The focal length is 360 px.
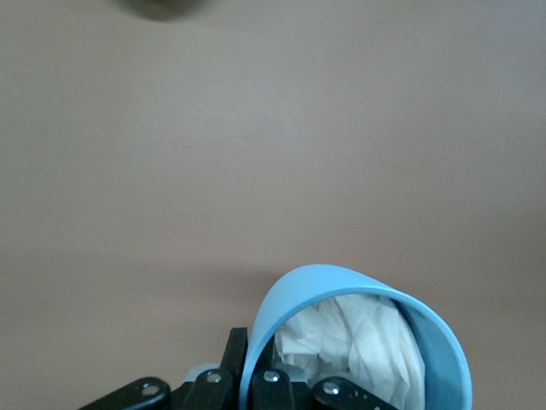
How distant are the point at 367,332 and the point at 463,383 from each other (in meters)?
0.036

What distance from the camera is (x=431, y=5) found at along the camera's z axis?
0.387 metres

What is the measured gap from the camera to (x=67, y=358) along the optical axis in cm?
39.0

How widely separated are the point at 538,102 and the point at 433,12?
0.152 m

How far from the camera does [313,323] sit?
14.7 cm

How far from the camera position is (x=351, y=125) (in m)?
0.389

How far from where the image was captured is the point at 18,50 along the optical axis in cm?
37.6

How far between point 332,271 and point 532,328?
0.368 meters

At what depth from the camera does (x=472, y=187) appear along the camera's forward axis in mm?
395

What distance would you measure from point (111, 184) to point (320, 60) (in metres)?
0.259

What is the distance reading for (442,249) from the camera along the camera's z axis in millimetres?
397

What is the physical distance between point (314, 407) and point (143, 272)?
0.322 meters

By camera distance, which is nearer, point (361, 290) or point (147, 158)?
point (361, 290)

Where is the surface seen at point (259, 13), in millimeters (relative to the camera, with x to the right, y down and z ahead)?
(-15, -202, 382)

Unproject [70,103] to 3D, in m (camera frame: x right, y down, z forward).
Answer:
(-0.214, -0.107, 0.380)

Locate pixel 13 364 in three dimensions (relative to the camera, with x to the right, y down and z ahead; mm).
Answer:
(-286, 175, 388)

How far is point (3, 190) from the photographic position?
38.1 cm

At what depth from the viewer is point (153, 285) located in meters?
0.390

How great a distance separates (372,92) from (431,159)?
0.320 feet
